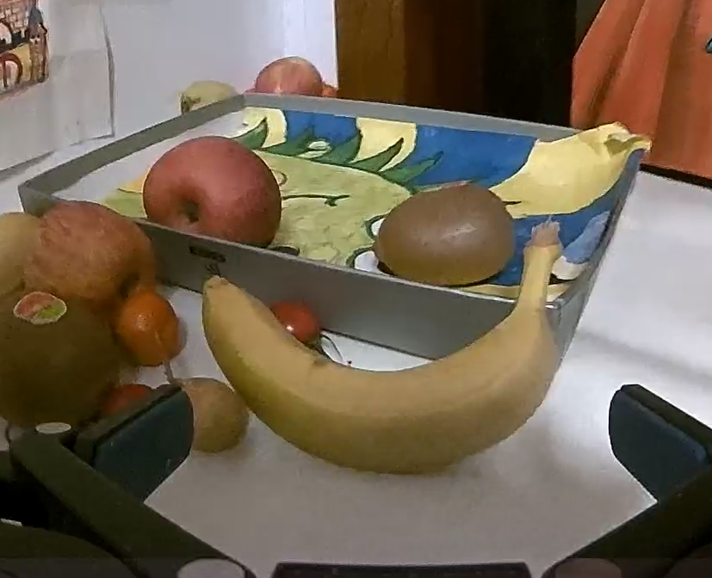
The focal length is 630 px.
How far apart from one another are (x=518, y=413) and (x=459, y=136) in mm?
315

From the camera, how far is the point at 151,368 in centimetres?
27.7

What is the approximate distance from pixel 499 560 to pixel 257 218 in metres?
0.200

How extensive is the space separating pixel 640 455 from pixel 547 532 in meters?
0.094

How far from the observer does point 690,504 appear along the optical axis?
67 mm

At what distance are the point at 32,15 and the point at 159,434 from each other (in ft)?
1.400

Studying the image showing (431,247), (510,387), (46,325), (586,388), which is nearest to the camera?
(510,387)

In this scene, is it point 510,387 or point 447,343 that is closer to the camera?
point 510,387

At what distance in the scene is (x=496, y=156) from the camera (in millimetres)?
462

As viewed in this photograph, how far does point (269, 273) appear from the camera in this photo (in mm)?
286

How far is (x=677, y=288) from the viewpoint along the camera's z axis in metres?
0.314

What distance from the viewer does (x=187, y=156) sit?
316mm

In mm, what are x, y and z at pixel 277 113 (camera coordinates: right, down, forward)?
(-71, -155, 557)

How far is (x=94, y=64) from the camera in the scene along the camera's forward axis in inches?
18.58

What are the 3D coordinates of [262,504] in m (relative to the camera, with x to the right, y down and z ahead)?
(-0.032, 0.074, 0.210)

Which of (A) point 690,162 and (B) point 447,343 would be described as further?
(A) point 690,162

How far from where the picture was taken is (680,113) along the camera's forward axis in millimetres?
652

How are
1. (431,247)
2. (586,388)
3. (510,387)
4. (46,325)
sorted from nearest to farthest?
(510,387), (46,325), (586,388), (431,247)

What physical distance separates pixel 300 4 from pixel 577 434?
1.778 feet

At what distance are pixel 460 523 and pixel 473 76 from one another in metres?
0.601

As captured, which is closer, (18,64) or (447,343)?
(447,343)

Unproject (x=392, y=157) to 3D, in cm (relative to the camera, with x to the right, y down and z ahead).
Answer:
(2.8, -10.1, 49.1)

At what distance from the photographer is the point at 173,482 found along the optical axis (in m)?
0.219
